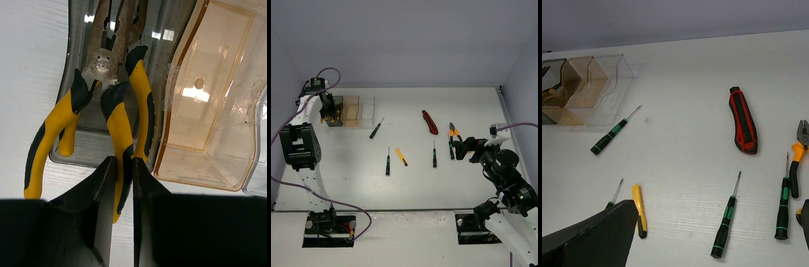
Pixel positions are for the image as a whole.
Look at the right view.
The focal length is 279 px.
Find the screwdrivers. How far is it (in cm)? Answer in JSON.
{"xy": [724, 224], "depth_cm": 41.3}
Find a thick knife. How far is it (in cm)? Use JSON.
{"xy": [742, 128], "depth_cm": 48.5}
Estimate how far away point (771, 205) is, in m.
0.421
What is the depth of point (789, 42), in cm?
59.1
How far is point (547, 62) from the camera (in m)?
0.681
